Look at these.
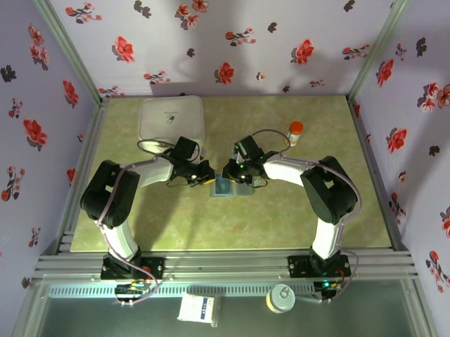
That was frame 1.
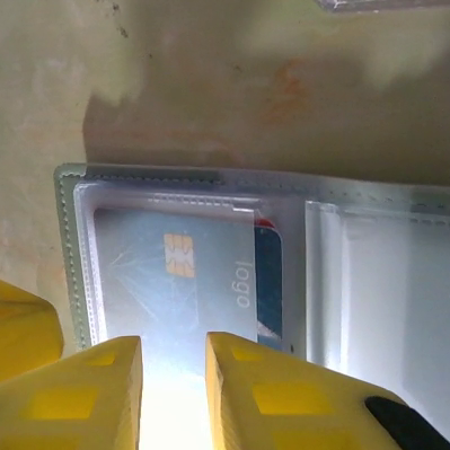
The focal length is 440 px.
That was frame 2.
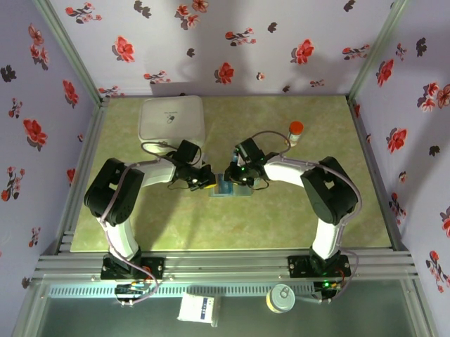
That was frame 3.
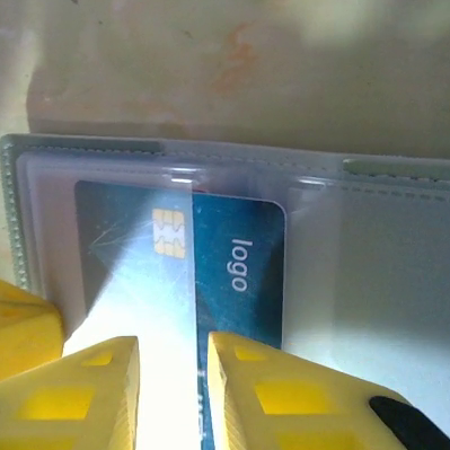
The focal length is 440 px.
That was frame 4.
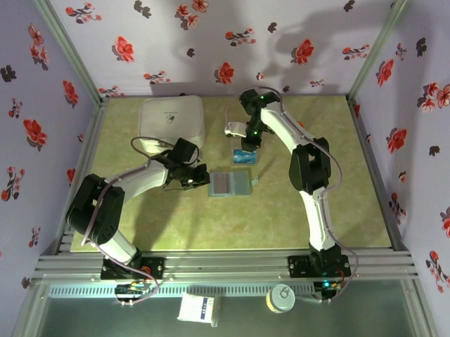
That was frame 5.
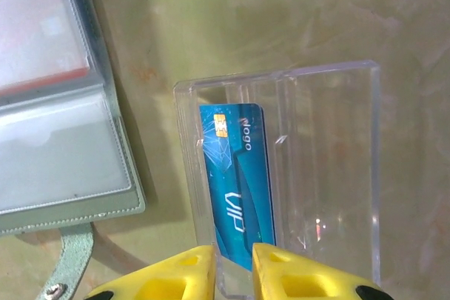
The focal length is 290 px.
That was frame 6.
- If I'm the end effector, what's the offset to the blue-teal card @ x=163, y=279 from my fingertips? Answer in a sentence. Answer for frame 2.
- I can touch the blue-teal card @ x=163, y=279 with my fingertips by moving 0.002 m to the left, 0.001 m up and 0.025 m forward.
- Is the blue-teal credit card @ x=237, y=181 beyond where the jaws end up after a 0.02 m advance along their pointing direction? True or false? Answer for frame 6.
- True
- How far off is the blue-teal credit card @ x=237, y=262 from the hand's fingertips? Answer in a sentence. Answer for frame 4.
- The gap from the gripper tips to the blue-teal credit card @ x=237, y=262 is around 0.024 m.
